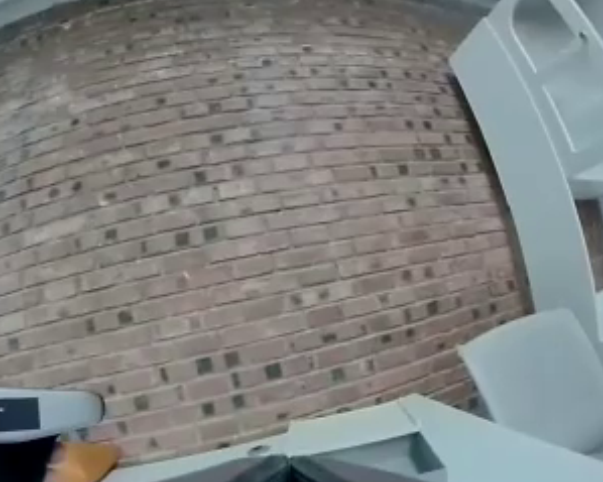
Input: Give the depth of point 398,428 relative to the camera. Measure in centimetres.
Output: 44.7 centimetres.
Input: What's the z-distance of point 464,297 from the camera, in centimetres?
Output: 96.5 centimetres.
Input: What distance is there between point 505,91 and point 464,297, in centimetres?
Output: 74.2 centimetres.
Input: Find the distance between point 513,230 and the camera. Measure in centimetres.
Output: 109.8 centimetres.
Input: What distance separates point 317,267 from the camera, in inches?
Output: 34.6 inches.
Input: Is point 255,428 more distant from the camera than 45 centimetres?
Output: Yes.
